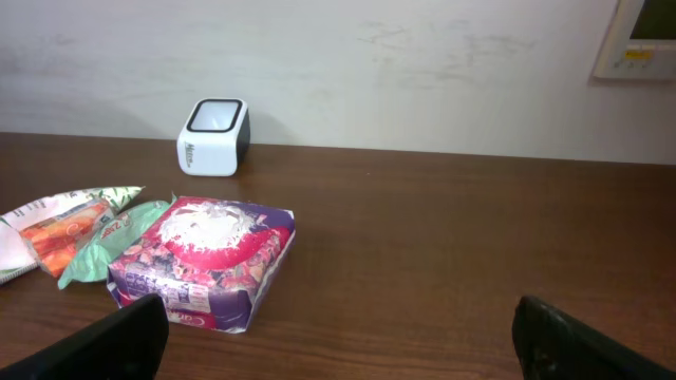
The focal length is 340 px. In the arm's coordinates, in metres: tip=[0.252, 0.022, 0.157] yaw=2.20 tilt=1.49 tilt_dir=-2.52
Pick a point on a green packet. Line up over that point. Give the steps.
Green packet: pixel (113, 238)
Going straight down, the gripper lands: below the image
Offset right in the image ≈ -0.214 m
Offset up in the image ≈ 0.197 m
Image right, in the arm's axes = (cos(yaw), sin(yaw)) = (cos(2.20), sin(2.20)) = (-0.589, 0.808)
Image up, in the arm's axes = (-sin(yaw), cos(yaw)) = (-0.808, -0.589)
Move = offset right * image right + offset up * image up = -0.214 * (-0.589, 0.808) + 0.197 * (-0.808, -0.589) = (-0.033, -0.289) m
Goal = tip + move = (0.252, 0.022) + (-0.033, -0.289) = (0.219, -0.267) m
Length of the move = sqrt((-0.033)^2 + (-0.289)^2) = 0.291 m
Lined up before the move (within 0.02 m)? 0.291 >= 0.02, so no
